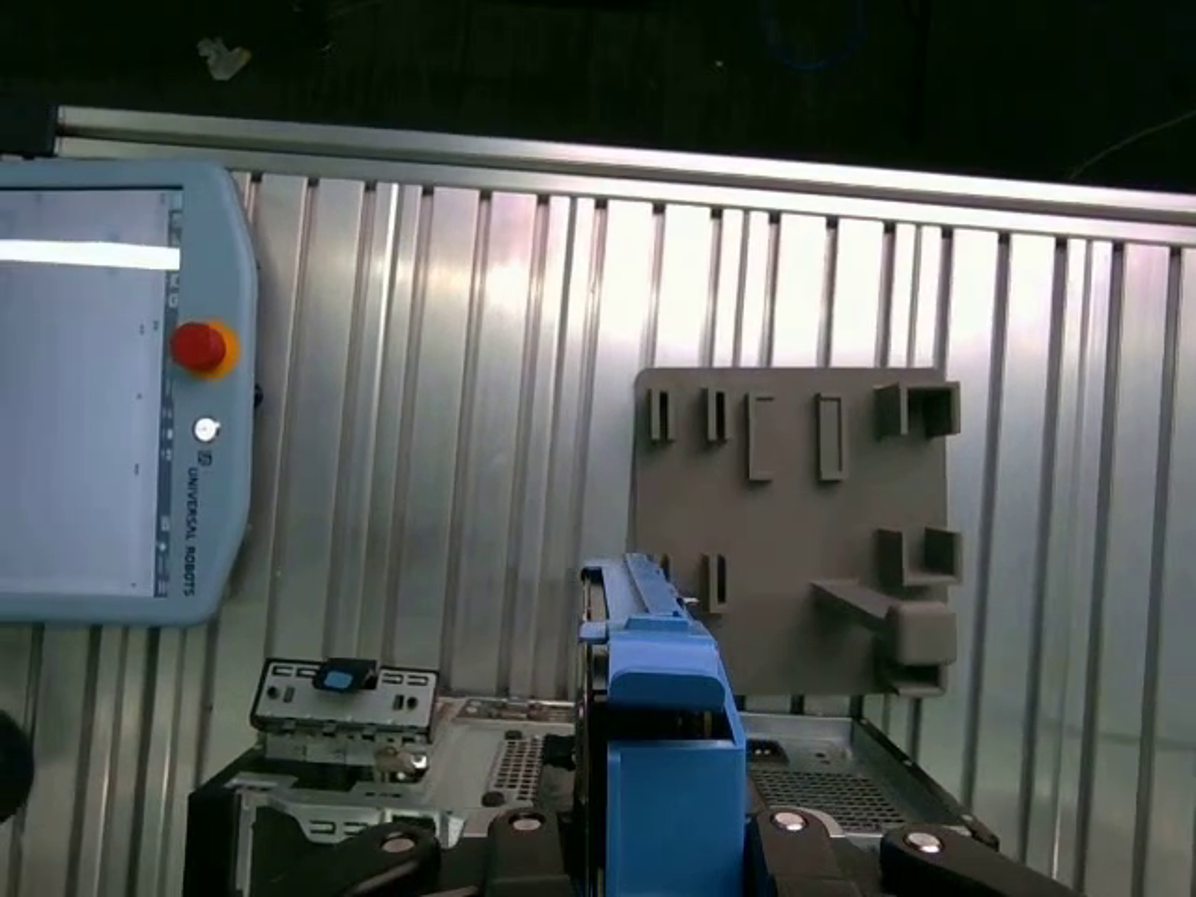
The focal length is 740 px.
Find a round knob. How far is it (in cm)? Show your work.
Position in the image: (197, 344)
Edge pixels: (178, 327), (217, 365)
Size in pixels = √((217 − 178)² + (365 − 327)²) = 54 px
True size ≈ 3.0 cm
Depth = focal length × true size / size in pixels = 740 × 3.0 / 54 = 41.1 cm
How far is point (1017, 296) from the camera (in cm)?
50.2
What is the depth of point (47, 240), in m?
0.465
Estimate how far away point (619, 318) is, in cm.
50.1
